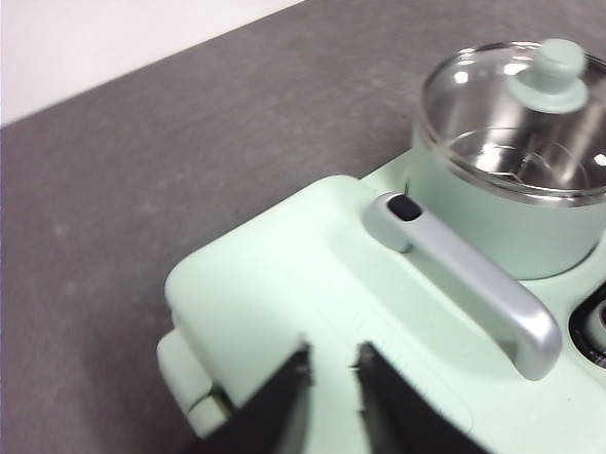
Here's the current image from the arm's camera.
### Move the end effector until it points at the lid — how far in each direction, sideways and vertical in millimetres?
right: 181; up: 17

